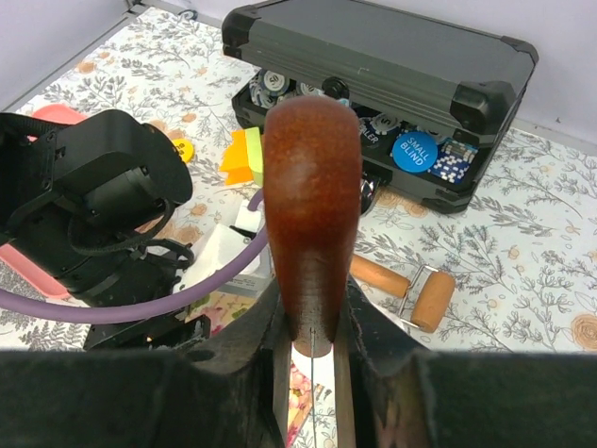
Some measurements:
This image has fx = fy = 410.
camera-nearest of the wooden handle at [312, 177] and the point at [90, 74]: The wooden handle at [312, 177].
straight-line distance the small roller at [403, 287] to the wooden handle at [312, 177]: 38 cm.
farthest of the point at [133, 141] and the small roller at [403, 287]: The small roller at [403, 287].
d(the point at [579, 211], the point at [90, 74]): 77 cm.
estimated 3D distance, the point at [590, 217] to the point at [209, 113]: 53 cm.
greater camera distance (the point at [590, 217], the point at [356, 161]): The point at [590, 217].
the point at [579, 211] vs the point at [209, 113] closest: The point at [579, 211].
